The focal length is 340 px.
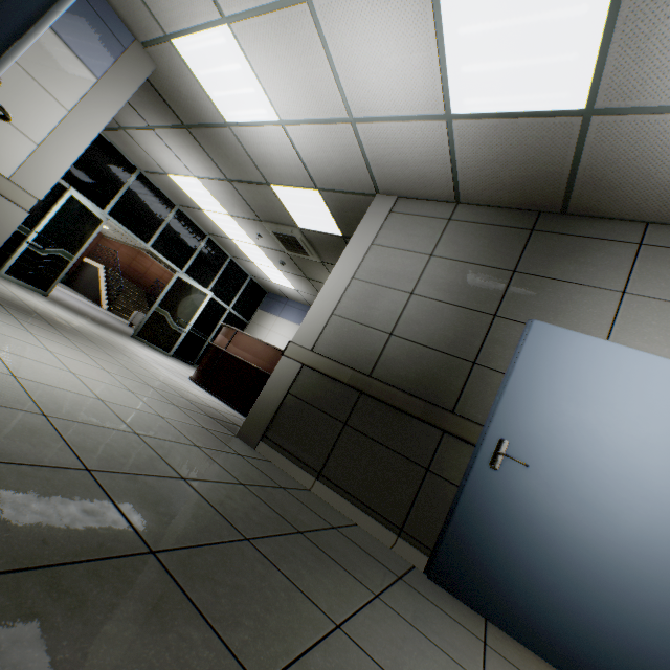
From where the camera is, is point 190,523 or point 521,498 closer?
point 190,523

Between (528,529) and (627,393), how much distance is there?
1133mm

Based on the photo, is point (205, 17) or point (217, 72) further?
point (217, 72)

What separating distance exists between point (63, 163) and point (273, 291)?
7425 millimetres

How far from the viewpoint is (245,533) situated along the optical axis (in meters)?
1.52

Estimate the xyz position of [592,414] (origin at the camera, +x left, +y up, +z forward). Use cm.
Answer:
(-175, -54, 228)

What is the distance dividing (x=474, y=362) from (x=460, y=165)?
6.23 feet

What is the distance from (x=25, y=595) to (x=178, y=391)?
382cm

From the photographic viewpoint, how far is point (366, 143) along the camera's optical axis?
3.55m

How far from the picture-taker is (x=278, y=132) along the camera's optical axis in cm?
407

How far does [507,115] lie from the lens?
2625 millimetres

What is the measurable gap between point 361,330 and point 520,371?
4.94ft

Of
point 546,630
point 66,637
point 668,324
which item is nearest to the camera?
point 66,637

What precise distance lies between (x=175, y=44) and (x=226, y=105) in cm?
70

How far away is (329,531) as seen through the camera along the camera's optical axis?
2160mm

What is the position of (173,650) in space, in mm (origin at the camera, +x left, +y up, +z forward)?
(372, -726, 771)

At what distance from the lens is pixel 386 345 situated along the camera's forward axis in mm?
3287

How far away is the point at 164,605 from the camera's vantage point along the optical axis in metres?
0.88

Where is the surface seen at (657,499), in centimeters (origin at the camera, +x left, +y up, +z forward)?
(-194, -99, 201)

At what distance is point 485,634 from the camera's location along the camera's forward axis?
188 cm

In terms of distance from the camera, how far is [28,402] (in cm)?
162

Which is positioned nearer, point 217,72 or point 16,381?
point 16,381

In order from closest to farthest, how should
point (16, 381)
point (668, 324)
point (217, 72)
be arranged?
point (16, 381) < point (668, 324) < point (217, 72)
